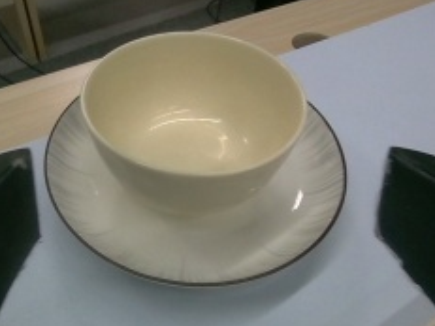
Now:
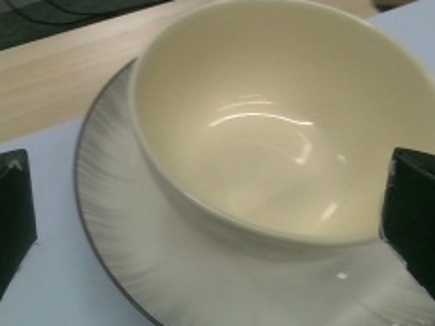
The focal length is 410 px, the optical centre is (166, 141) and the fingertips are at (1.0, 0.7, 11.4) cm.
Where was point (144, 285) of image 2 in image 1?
[102, 240]
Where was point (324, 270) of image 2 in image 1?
[240, 218]
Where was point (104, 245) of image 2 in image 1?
[70, 216]
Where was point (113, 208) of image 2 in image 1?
[76, 191]
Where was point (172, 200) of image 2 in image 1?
[122, 181]
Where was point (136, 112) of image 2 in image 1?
[88, 115]
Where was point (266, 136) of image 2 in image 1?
[190, 133]
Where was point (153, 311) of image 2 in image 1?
[109, 255]
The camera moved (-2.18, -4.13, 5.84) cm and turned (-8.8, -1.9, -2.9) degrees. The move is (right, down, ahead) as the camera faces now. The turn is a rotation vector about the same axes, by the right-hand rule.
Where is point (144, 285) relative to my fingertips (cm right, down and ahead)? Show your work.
Same point in image 1: (102, 240)
Lens distortion: small
Without the rotation = (102, 240) rotated by (8.8, 1.9, 2.9) degrees = (114, 172)
Shift in y = 172 - 285 = -113 px
Pixels from centre = 172 - 141 = 31 px
Depth = (focal length · move down - pixels from centre · move ahead) / shift = (410 · (-4.13) - 31 · 5.84) / (-113) = (-1693.3 - 181.04) / (-113) = -1874.34 / (-113) = 16.6 cm
Right of the camera = (x - centre x) · depth / focal length = (144 - 166) · 16.6 / 410 = -0.9 cm
Down from the camera = (y - centre y) · depth / focal length = (285 - 141) · 16.6 / 410 = 5.8 cm
From the fingertips = (right, down, depth) - fingertips = (-0.9, 5.8, 16.6) - (1.0, 0.7, 11.4) = (-1.9, 5.1, 5.2) cm
Would closing now pinch that exact spot? no
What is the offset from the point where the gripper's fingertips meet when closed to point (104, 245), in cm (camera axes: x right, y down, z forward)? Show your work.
Same point in image 1: (70, 216)
Lens distortion: small
Without the rotation = (70, 216) rotated by (8.8, 1.9, 2.9) degrees = (84, 147)
Shift in y = 147 - 245 = -98 px
Pixels from centre = 147 - 141 = 6 px
Depth = (focal length · move down - pixels from centre · move ahead) / shift = (410 · (-4.13) - 6 · 5.84) / (-98) = (-1693.3 - 35.04) / (-98) = -1728.34 / (-98) = 17.6 cm
Right of the camera = (x - centre x) · depth / focal length = (104 - 166) · 17.6 / 410 = -2.7 cm
Down from the camera = (y - centre y) · depth / focal length = (245 - 141) · 17.6 / 410 = 4.5 cm
From the fingertips = (right, down, depth) - fingertips = (-2.7, 4.5, 17.6) - (1.0, 0.7, 11.4) = (-3.7, 3.8, 6.2) cm
Would closing now pinch that exact spot? no
